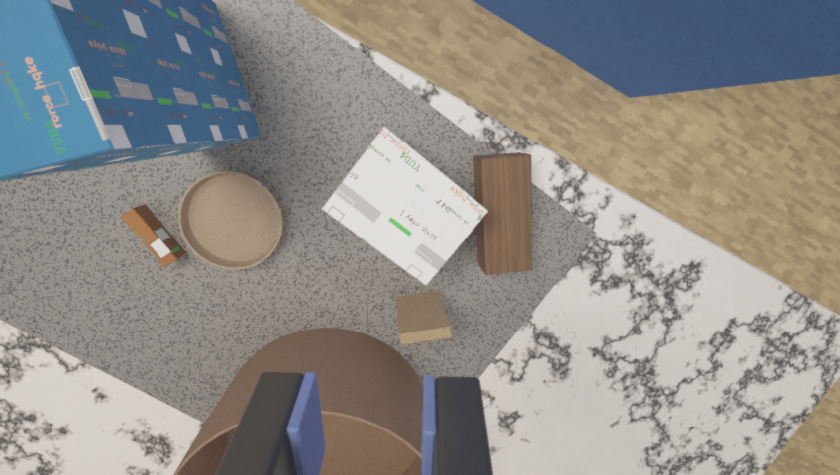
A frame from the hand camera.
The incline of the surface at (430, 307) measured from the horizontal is 90°.
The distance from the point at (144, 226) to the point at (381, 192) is 20.2 cm.
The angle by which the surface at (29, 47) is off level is 0°.
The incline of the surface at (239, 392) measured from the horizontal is 89°.
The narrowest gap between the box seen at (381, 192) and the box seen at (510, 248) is 0.5 cm.
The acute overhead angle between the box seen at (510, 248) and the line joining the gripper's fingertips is 85°.
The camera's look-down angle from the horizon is 75°.
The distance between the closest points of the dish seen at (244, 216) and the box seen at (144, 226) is 1.2 cm.
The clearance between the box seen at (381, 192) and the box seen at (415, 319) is 3.5 cm.
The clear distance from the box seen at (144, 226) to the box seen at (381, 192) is 13.7 cm.
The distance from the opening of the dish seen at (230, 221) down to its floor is 1.1 cm.
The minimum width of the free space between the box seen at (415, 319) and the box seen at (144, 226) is 18.7 cm.
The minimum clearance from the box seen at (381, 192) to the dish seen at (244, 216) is 4.4 cm.
